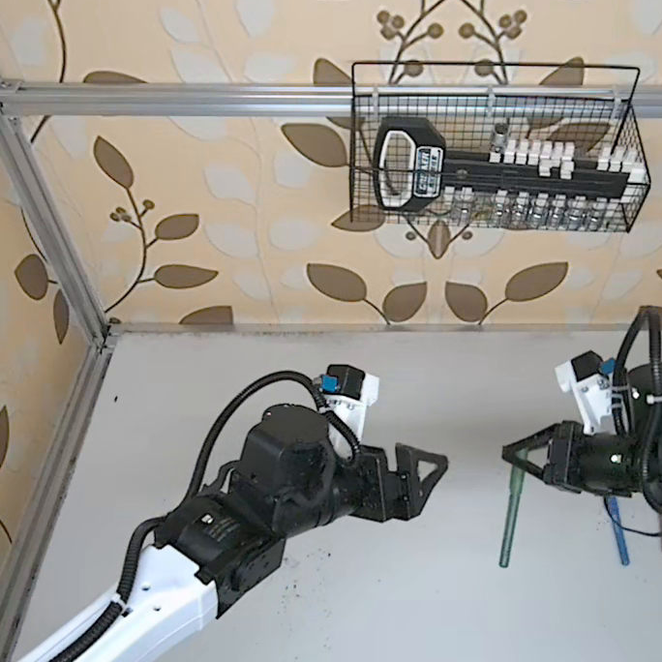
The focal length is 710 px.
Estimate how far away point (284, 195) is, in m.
1.049
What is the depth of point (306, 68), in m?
0.916
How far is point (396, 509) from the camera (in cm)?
67.2
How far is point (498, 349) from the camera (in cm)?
121.9
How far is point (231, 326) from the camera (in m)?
1.260
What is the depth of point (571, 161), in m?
0.830
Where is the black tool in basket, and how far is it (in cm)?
(415, 167), 84.7 cm
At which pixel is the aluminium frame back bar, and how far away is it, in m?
(12, 100), 0.930 m
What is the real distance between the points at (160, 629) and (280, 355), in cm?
75.4
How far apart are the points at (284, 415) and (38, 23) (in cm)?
66.1
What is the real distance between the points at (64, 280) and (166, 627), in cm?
83.5
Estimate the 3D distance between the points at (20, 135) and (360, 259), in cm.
50.9
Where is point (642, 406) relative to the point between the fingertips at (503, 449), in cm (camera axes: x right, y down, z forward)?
9.8, -5.0, -16.8
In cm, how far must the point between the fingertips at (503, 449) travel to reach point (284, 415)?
31.4
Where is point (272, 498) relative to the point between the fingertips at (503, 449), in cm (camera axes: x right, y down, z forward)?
-22.2, 2.3, -24.0
